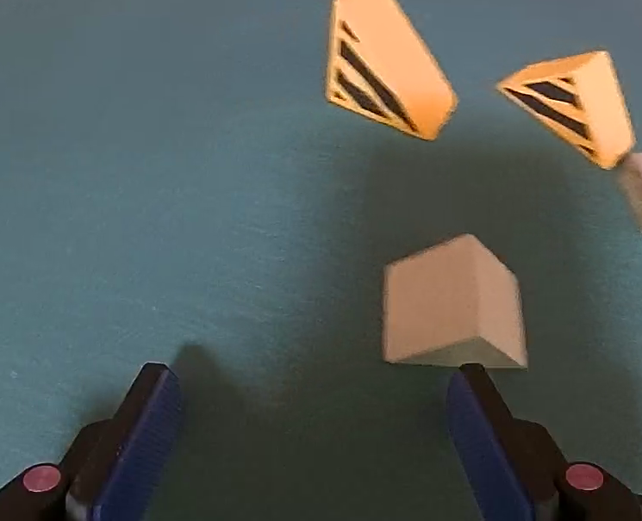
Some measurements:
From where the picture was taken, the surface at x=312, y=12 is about 23.1 cm away.
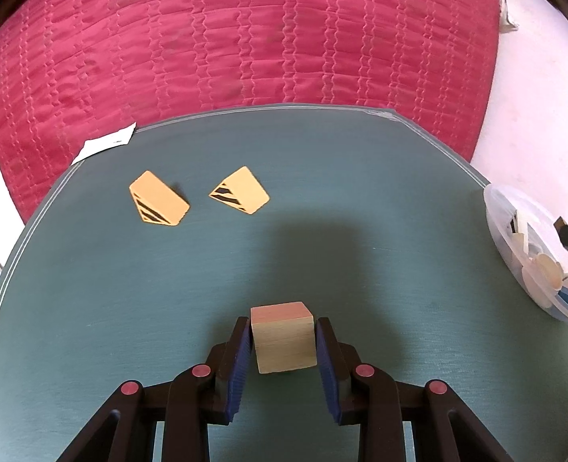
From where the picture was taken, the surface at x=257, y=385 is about 11.8 cm away.
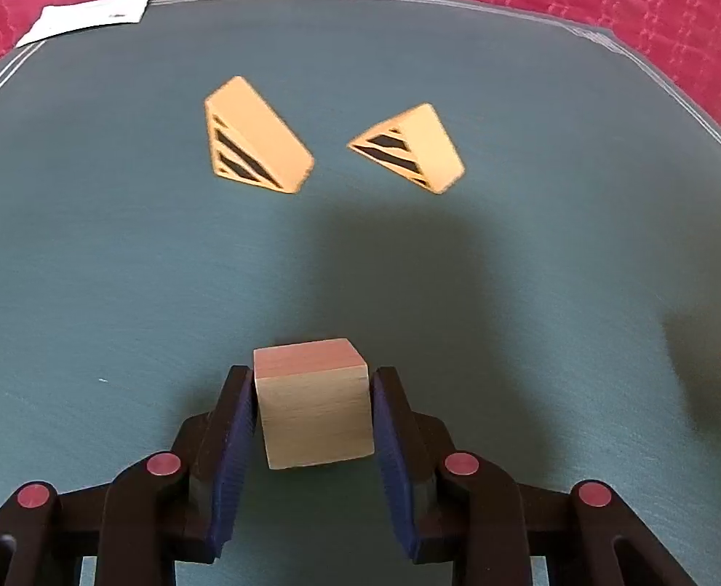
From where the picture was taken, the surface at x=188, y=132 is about 23.3 cm away.
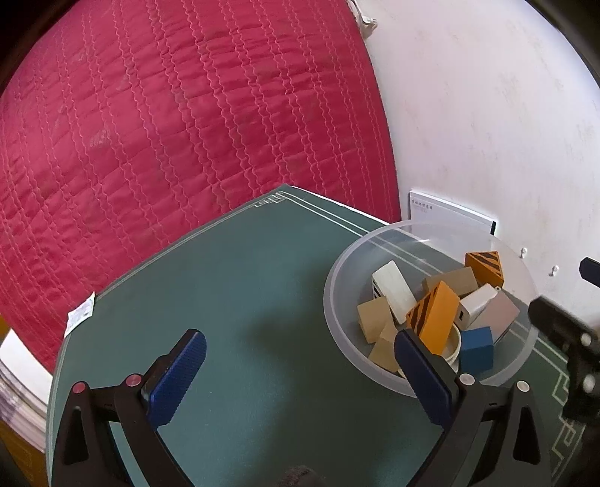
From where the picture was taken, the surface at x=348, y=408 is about 15.9 cm away.
